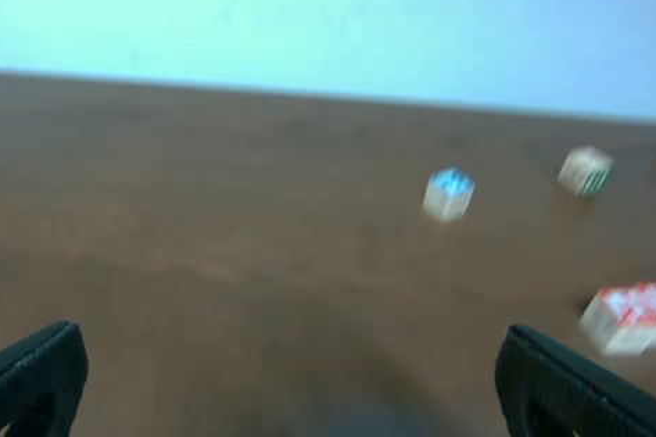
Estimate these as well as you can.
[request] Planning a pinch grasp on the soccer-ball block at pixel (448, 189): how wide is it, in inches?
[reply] roughly 1.5 inches
